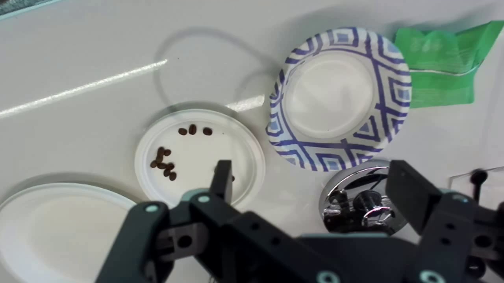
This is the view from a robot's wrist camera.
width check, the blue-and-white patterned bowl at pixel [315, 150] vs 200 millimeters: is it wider no
